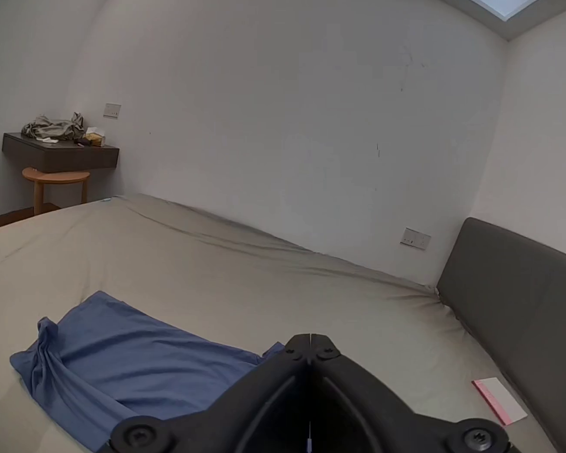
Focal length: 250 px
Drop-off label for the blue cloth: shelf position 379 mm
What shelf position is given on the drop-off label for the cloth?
379 mm
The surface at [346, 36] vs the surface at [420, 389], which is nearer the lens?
surface at [420, 389]
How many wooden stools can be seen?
One
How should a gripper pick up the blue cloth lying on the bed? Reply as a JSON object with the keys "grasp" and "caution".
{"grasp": "pinch a raised fold or edge of the fabric and lift slowly", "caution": "avoid catching the bed sheet underneath"}
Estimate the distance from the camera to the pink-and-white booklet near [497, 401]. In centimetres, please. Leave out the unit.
42.2
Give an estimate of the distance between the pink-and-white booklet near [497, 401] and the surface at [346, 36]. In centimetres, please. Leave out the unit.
179.9
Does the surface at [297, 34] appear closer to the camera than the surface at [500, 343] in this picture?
Nope
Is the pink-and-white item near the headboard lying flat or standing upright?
Lying flat
